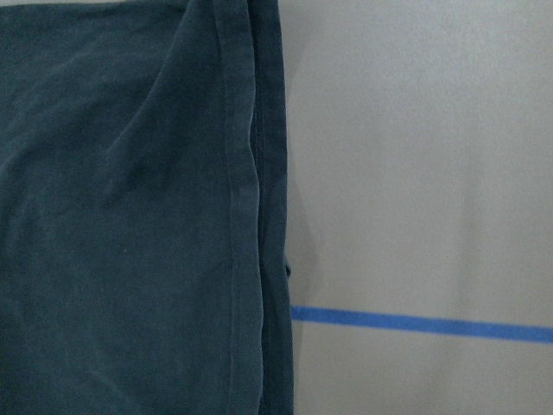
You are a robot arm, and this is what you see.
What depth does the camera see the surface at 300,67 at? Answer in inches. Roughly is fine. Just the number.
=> 11
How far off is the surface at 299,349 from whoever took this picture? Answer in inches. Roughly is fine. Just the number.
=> 10
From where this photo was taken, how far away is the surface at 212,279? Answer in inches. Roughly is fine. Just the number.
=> 10
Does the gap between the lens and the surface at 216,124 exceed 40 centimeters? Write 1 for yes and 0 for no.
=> 0
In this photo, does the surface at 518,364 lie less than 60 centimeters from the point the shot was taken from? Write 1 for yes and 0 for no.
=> 1
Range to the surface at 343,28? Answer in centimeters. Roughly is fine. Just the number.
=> 27
